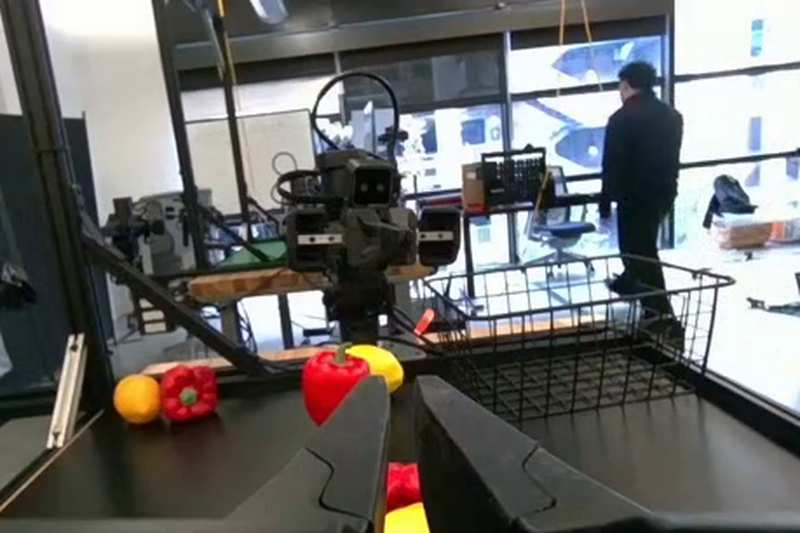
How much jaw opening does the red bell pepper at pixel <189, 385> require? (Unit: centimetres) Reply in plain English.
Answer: To grasp the red bell pepper at pixel <189, 385>, the gripper must open about 6.6 centimetres.
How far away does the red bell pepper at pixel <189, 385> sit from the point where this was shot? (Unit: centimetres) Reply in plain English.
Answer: The estimated depth of the red bell pepper at pixel <189, 385> from the camera is 69.0 centimetres.
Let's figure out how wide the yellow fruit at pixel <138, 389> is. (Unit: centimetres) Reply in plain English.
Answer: Width-wise, the yellow fruit at pixel <138, 389> comes in at 5.5 centimetres.
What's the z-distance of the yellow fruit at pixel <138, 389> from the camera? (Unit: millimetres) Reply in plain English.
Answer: Seen from the camera, the yellow fruit at pixel <138, 389> lies at a depth of 686 millimetres.
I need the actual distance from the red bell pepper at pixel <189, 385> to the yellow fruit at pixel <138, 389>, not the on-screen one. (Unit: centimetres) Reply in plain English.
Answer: The yellow fruit at pixel <138, 389> lies at a distance from the red bell pepper at pixel <189, 385> of about 6.1 centimetres.
